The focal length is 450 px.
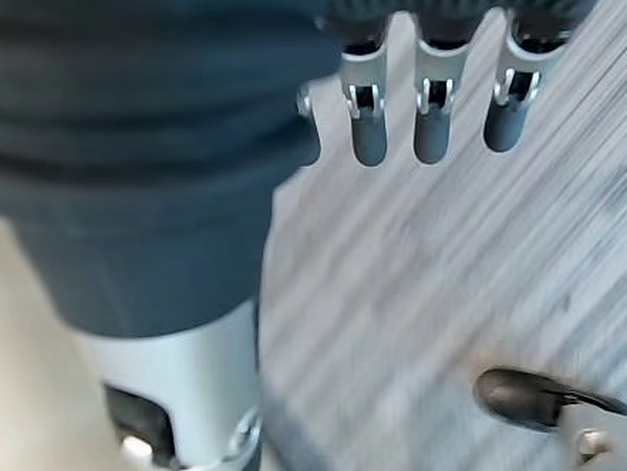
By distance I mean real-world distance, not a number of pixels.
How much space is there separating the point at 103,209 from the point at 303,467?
2.352ft

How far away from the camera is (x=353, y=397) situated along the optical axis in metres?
0.651

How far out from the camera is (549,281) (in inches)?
21.73

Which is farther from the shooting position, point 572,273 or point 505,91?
point 572,273

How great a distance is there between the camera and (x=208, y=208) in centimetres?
5.3

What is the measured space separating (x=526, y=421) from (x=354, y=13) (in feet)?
1.901

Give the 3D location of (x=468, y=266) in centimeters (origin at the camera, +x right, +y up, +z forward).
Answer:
(21.3, -4.3, 59.9)

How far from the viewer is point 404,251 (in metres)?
0.642

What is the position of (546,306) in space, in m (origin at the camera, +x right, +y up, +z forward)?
(0.297, -0.091, 0.549)

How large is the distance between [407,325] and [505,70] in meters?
0.515

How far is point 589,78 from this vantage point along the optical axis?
0.565m

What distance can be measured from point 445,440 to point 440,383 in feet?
0.242

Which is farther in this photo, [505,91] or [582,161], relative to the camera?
[582,161]

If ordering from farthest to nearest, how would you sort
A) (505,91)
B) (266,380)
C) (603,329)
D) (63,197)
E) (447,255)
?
(266,380) > (447,255) > (603,329) > (505,91) > (63,197)

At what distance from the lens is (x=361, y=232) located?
2.223ft

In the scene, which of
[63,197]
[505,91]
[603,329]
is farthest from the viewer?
[603,329]

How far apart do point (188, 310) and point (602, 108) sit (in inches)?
25.49

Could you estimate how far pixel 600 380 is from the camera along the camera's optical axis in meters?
0.514

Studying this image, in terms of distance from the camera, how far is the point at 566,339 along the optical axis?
53.5 centimetres

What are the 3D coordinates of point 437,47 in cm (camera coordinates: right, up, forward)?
(3.5, 5.3, 12.8)

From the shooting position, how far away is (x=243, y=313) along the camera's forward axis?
0.223 feet

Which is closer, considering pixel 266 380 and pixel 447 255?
pixel 447 255

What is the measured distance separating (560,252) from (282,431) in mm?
483
